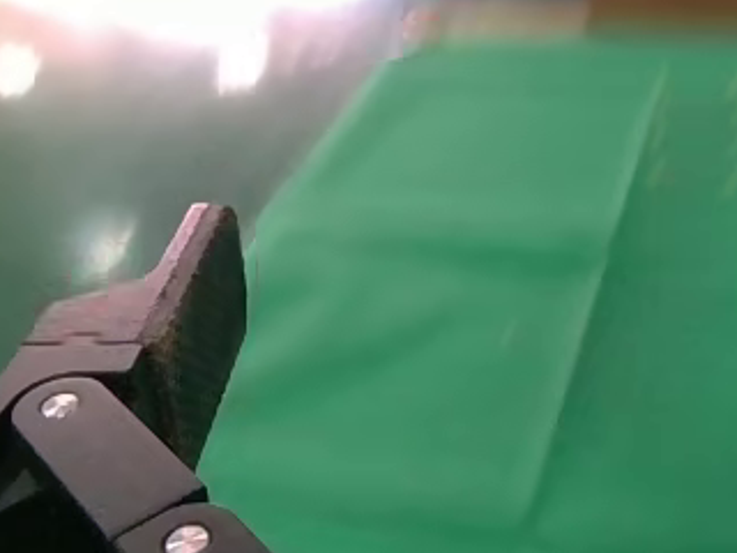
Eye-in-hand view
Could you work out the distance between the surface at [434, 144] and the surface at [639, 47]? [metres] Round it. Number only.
0.21
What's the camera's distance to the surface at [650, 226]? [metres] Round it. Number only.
0.72
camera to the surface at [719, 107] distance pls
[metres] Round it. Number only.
0.79
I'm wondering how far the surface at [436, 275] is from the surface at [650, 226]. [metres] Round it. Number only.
0.16
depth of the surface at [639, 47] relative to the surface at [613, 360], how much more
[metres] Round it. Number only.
0.21
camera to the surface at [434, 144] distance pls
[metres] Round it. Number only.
0.82
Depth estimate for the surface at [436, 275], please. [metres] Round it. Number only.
0.72
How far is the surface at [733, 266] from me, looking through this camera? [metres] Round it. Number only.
0.68
